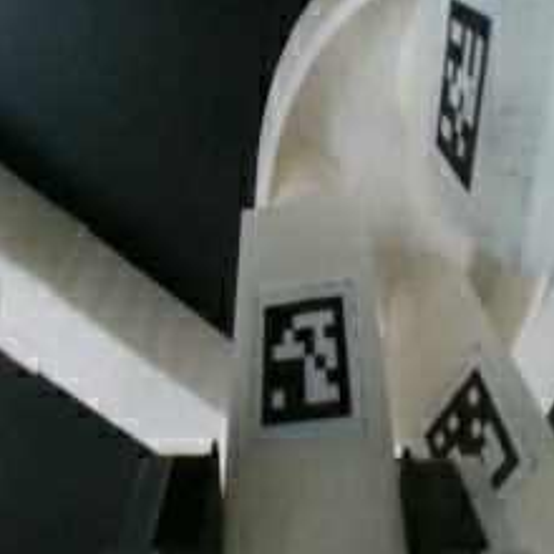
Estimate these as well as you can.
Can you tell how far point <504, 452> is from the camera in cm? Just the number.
10.7

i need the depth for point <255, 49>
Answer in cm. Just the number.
14.1

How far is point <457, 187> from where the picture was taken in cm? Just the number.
8.9

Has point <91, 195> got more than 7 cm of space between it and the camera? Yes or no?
Yes.

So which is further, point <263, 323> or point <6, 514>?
point <6, 514>

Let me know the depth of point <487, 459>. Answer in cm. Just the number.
11.0

